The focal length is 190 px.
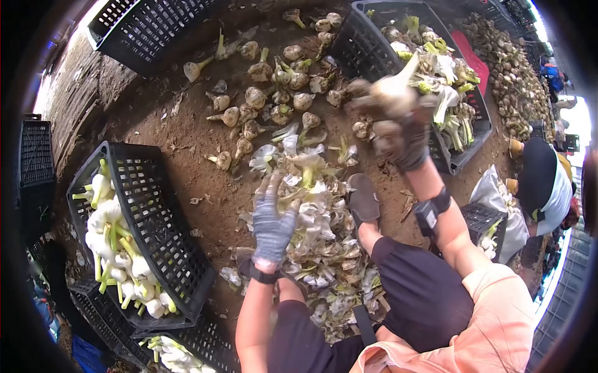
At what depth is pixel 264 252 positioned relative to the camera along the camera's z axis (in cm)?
32.1

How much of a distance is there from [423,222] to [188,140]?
1.960 feet

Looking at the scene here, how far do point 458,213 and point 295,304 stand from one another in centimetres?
42.7

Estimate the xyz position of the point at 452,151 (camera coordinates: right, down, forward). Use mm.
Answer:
(377, -99, 377)

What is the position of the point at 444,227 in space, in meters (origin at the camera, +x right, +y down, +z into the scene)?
(0.259, 0.071, 0.285)

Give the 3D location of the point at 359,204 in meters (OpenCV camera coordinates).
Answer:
(0.144, 0.039, 0.504)

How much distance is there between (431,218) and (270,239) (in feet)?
0.921

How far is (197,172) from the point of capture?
475mm

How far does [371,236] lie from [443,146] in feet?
0.937

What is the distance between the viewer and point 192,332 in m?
0.388

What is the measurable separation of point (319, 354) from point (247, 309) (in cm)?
15.8

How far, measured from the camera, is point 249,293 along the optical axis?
1.028 ft

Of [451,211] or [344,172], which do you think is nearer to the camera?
[451,211]

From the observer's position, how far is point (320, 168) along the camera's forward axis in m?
0.473

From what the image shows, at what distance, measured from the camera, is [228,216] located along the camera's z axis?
0.502 meters

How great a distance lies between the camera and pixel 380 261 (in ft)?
1.184

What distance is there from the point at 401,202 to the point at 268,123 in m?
0.486

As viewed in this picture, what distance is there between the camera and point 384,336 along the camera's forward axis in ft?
1.039

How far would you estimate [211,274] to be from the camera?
460 mm
